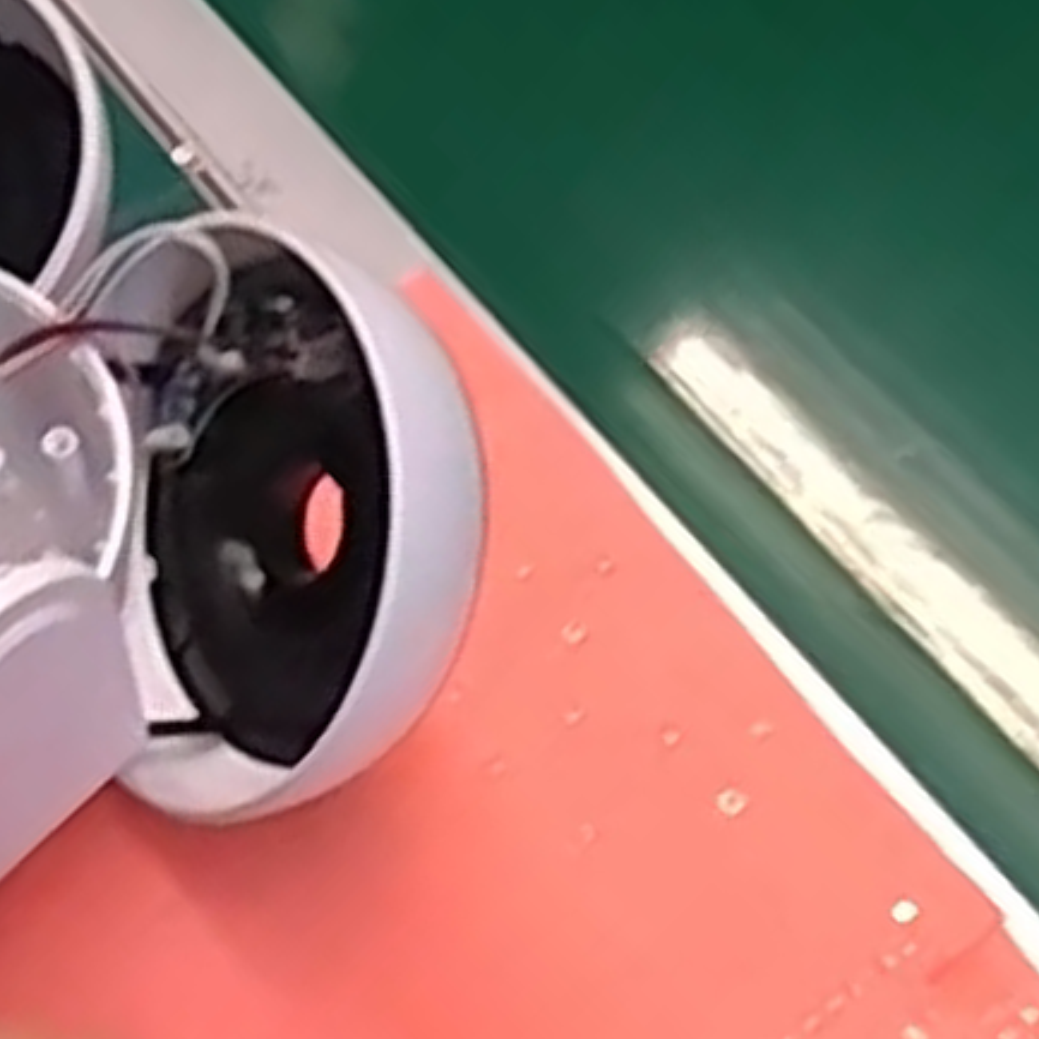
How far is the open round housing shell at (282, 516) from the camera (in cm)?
36.7
